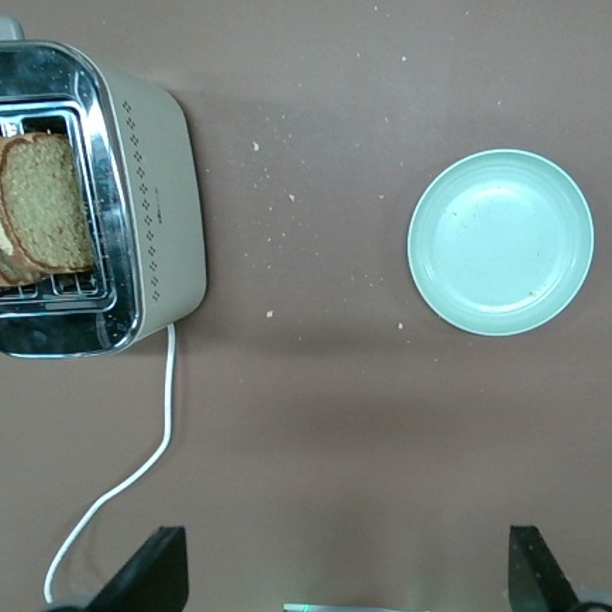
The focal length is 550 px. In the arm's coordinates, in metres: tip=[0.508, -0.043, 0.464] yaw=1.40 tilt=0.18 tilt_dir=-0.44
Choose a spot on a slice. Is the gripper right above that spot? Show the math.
Slice: pixel (27, 176)
Going straight down, the gripper lands at: (394, 277)
Gap right in the image ≈ -0.265 m
Gap up in the image ≈ 0.113 m
Image right, in the arm's axes = (cos(yaw), sin(yaw)) = (cos(1.40), sin(1.40)) = (0.170, 0.985)
Image up, in the arm's axes = (-sin(yaw), cos(yaw)) = (-0.985, 0.170)
Move = gap right * image right + gap up * image up = -0.265 * (0.170, 0.985) + 0.113 * (-0.985, 0.170) = (-0.156, -0.242) m
Target = tip + move = (0.508, -0.043) + (-0.156, -0.242) = (0.352, -0.285) m
Length of the move = sqrt((-0.156)^2 + (-0.242)^2) = 0.288 m
Lined up (within 0.02 m)? 0.288 >= 0.02, so no
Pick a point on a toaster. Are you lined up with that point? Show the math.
Toaster: pixel (7, 85)
Going straight down, the gripper lands at: (394, 277)
Gap right in the image ≈ -0.284 m
Gap up in the image ≈ 0.179 m
Image right, in the arm's axes = (cos(yaw), sin(yaw)) = (cos(1.40), sin(1.40)) = (0.170, 0.985)
Image up, in the arm's axes = (-sin(yaw), cos(yaw)) = (-0.985, 0.170)
Move = gap right * image right + gap up * image up = -0.284 * (0.170, 0.985) + 0.179 * (-0.985, 0.170) = (-0.225, -0.249) m
Target = tip + move = (0.508, -0.043) + (-0.225, -0.249) = (0.283, -0.292) m
Length of the move = sqrt((-0.225)^2 + (-0.249)^2) = 0.336 m
Lined up (within 0.02 m)? 0.336 >= 0.02, so no
